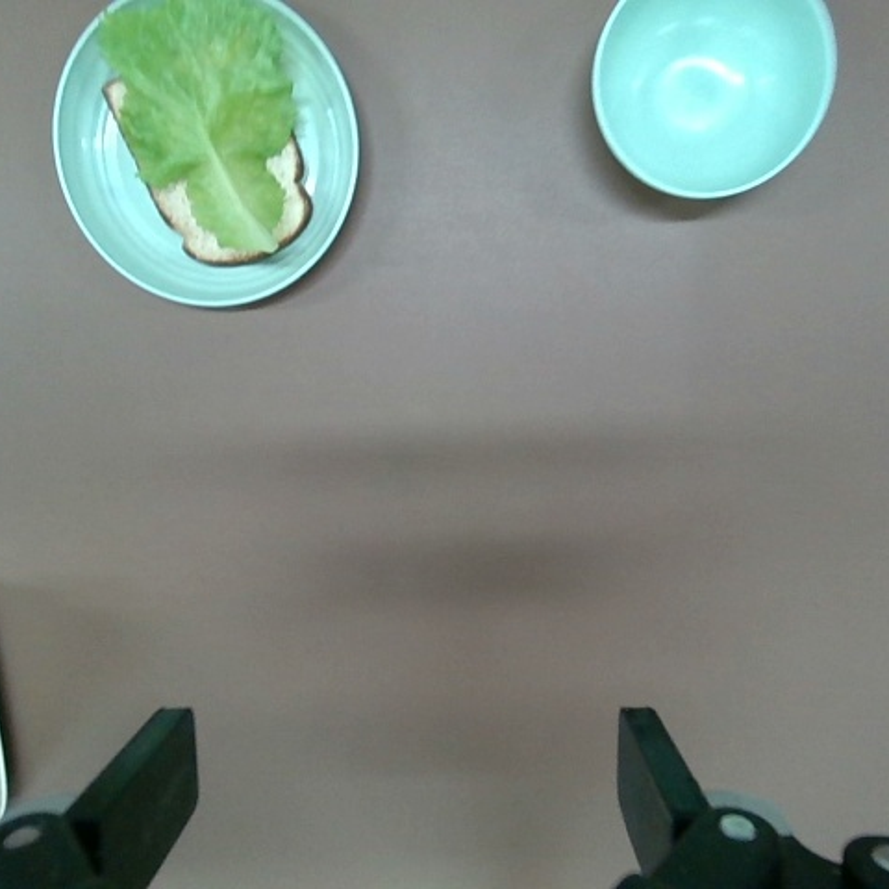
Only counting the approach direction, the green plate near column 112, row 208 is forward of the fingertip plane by 334 mm.
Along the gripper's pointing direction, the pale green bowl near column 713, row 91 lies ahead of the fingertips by 309 mm.
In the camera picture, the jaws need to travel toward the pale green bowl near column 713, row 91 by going up.
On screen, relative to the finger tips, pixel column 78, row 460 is higher.
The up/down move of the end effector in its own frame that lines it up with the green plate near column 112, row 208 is 198 mm up.
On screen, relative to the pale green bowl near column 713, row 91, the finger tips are lower.
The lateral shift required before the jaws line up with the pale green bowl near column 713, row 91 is 173 mm to the right.
